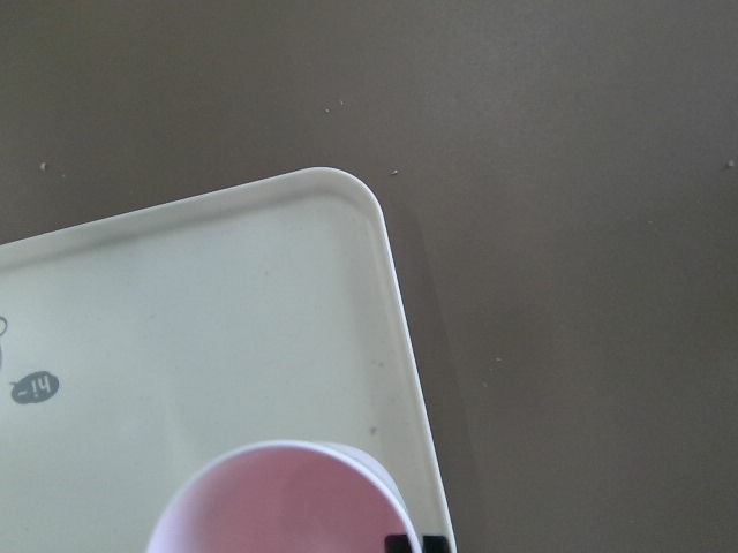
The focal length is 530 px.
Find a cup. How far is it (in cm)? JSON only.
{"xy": [285, 495], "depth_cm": 21.8}
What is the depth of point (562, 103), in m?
0.28
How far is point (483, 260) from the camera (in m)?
0.27
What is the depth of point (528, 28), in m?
0.29
